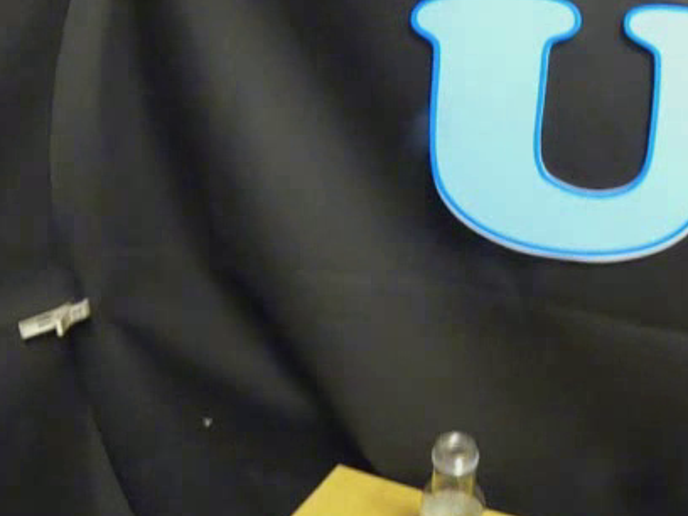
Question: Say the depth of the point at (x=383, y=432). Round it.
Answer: 59 centimeters

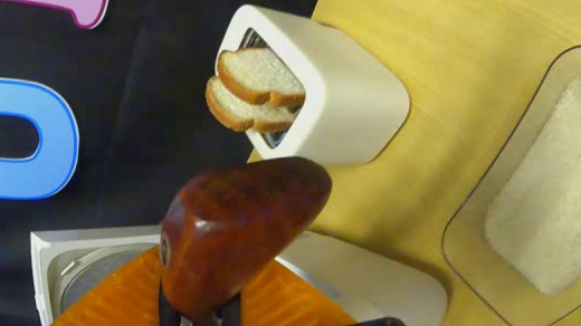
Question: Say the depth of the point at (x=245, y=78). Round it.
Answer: 34 centimeters

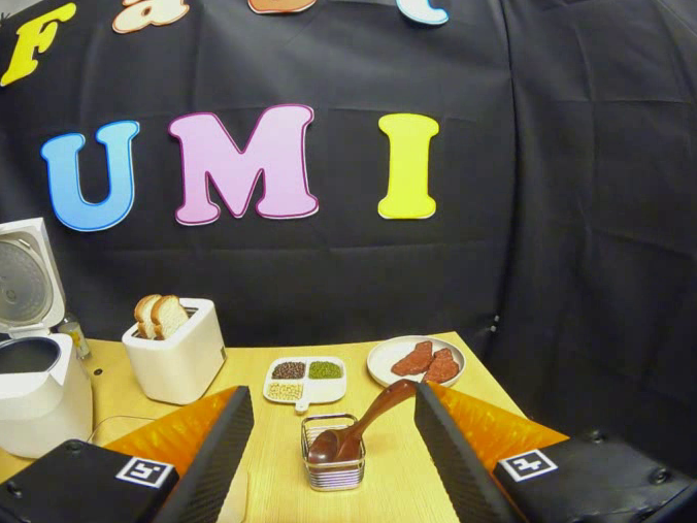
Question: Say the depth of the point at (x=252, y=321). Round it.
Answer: 84 centimeters

